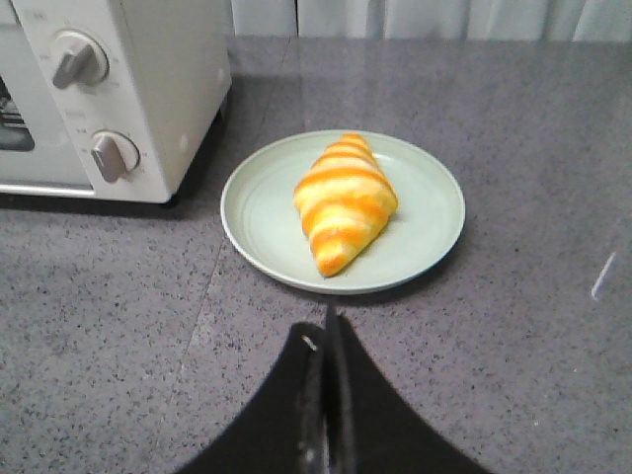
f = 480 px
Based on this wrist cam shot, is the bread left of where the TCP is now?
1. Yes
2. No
2
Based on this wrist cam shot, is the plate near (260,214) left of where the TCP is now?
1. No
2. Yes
2
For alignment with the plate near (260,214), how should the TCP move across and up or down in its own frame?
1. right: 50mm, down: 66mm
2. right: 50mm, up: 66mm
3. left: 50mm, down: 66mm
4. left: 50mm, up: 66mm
3
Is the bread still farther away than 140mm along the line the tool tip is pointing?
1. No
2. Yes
2
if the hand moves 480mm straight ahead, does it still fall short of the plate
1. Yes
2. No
2
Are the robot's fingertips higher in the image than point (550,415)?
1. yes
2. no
1
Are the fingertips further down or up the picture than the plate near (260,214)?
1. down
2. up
1
